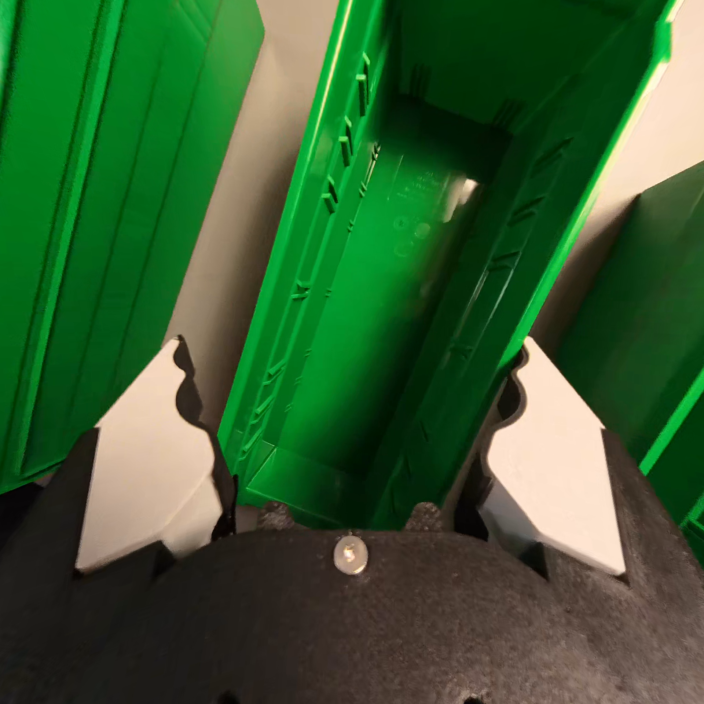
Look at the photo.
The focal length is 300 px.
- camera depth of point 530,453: 7.4 centimetres
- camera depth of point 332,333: 21.8 centimetres
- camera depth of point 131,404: 8.4 centimetres
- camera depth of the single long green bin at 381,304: 21.1 centimetres
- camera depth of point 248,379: 13.2 centimetres
